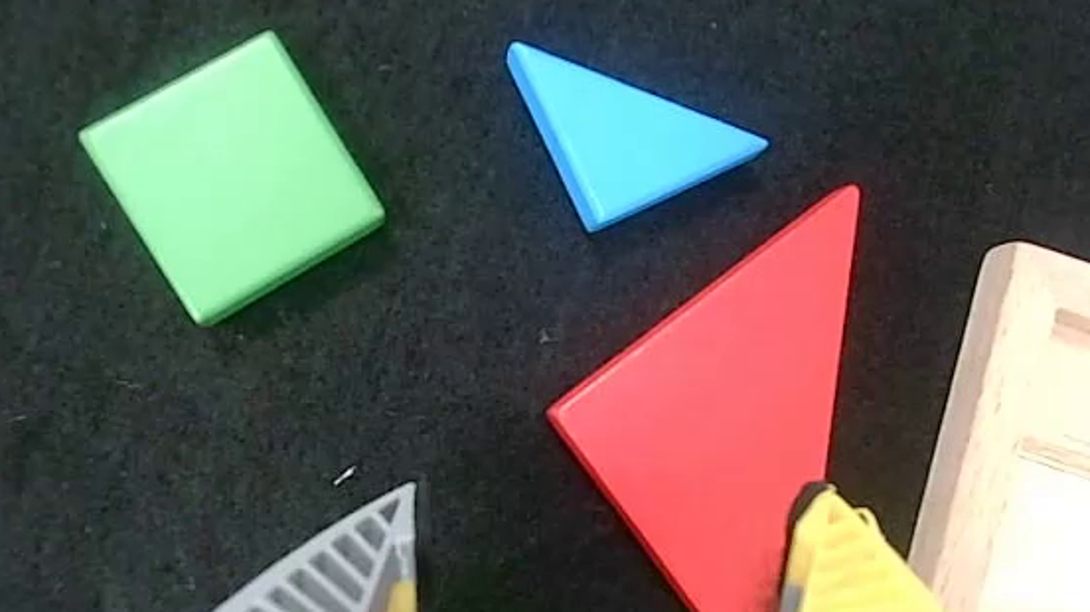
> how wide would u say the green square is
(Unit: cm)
Something like 3.5 cm.
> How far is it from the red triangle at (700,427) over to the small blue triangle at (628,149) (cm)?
Straight line: 4.8 cm.
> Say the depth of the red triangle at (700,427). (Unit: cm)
Roughly 15.0 cm.
